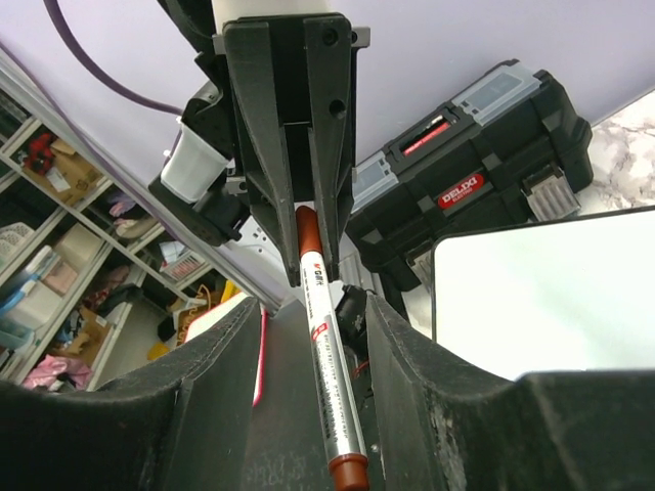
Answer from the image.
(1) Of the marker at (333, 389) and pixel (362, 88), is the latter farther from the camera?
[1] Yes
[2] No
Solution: 1
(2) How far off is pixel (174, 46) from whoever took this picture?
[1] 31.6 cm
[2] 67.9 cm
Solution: 2
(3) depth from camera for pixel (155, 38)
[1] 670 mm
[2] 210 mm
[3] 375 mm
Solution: 1
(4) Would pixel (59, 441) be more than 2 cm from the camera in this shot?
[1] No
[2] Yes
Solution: 2
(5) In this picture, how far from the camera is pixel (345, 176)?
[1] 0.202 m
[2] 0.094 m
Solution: 1
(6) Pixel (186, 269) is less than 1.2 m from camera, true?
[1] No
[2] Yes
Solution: 1
